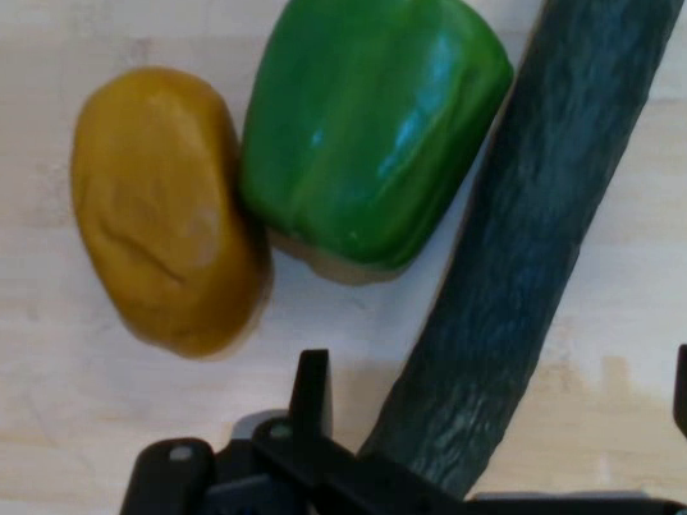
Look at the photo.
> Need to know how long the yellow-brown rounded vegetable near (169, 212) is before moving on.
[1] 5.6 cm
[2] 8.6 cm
2
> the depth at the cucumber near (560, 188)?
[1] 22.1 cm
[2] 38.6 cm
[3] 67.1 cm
1
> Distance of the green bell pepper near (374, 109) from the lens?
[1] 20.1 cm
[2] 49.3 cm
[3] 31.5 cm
1
